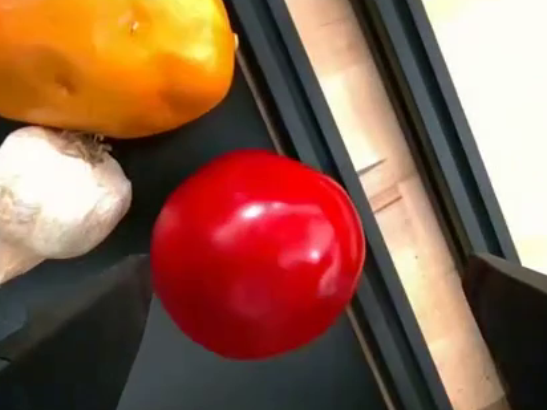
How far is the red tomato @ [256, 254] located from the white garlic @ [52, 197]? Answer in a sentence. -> In the real scene, the red tomato @ [256, 254] and the white garlic @ [52, 197] are separated by 69 millimeters, point to point.
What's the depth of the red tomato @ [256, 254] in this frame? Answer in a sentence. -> Seen from the camera, the red tomato @ [256, 254] lies at a depth of 125 millimeters.
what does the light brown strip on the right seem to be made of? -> wood
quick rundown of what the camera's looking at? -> A shiny red tomato sits between two dark gripper fingers, on a black surface with raised edges. A garlic bulb and a glossy orange fruit or vegetable are to its left. A pale wooden surface shows on the right, next to a very bright area.
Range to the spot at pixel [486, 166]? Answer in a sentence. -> From where the picture was taken, the spot at pixel [486, 166] is about 196 millimeters away.
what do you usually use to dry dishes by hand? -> a tea towel
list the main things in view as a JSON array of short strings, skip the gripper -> ["red tomato", "garlic bulb", "orange fruit or vegetable", "black surface with raised edges", "wooden surface"]
